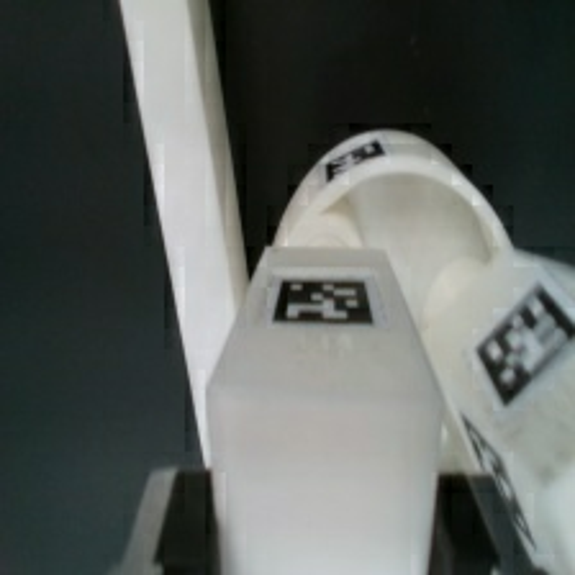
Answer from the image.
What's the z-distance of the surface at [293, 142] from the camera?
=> Roughly 16.0cm.
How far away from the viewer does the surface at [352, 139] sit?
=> Roughly 15.4cm.
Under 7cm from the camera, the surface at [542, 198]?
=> No.
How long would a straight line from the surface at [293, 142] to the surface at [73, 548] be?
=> Roughly 16.3cm.
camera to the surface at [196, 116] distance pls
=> Roughly 12.9cm.
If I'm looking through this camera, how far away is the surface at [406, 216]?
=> Roughly 15.4cm.
